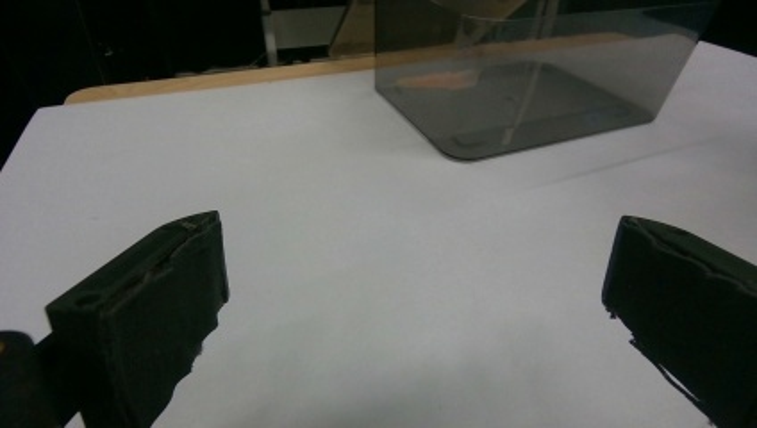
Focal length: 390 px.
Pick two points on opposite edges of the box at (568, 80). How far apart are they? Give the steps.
Real size ~ 25.5 cm
Opposite edges: (375, 80), (675, 80)
Apparent size = 675 - 375 = 300 px
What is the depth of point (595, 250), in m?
0.222
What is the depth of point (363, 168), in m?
0.279
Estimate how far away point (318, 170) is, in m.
0.276
